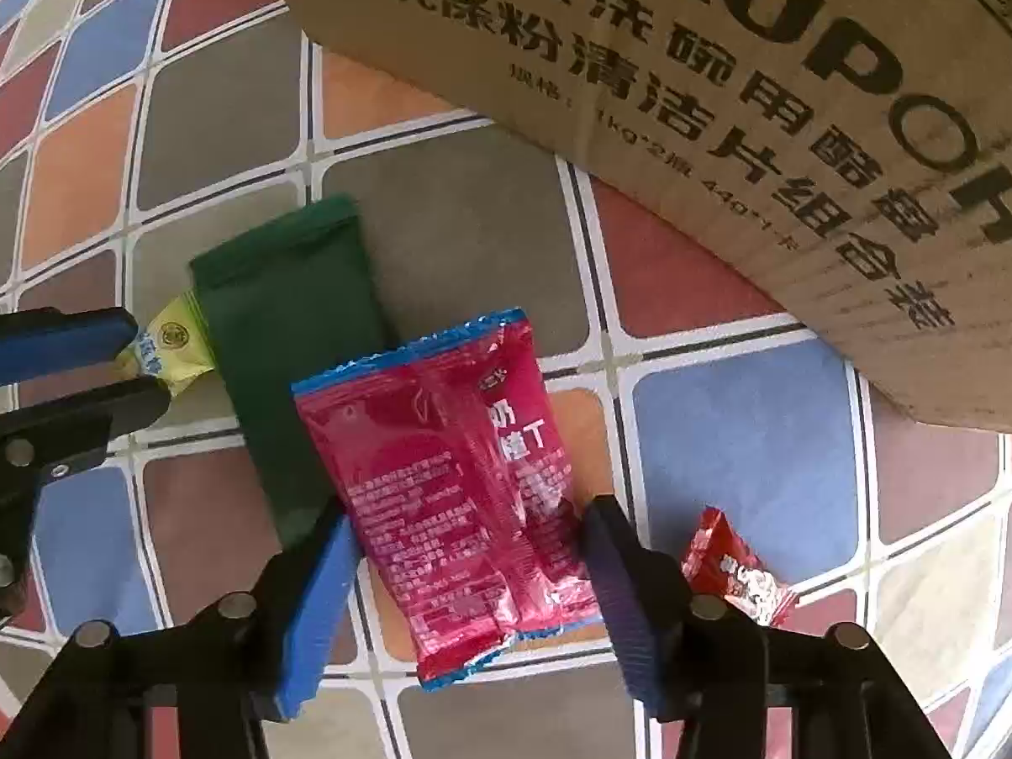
If the left half of the photo were blacked out, could you still see the red packet located at <718, 564>? Answer: Yes
If a marble started at the red packet located at <718, 564> and rolled straight toward the right edge of the photo, would it cross the photo's centre line? Answer: No
